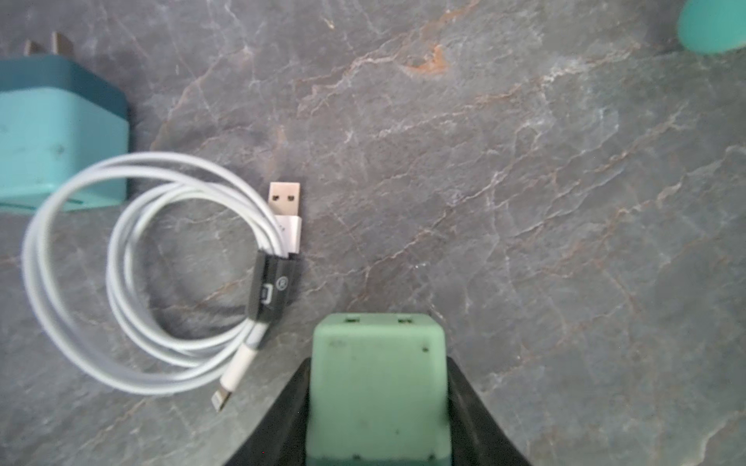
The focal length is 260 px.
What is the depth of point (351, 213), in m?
0.107
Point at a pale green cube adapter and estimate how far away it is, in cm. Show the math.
Location: (379, 376)
Endpoints: (309, 389), (447, 389)
Apparent size = 447 - 309 = 138 px
Physical size ≈ 3.8 cm
Distance = focal length × physical size / apparent size = 260 × 3.8 / 138 = 7.2 cm
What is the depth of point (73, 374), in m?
0.101
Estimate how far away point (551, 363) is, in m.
0.100
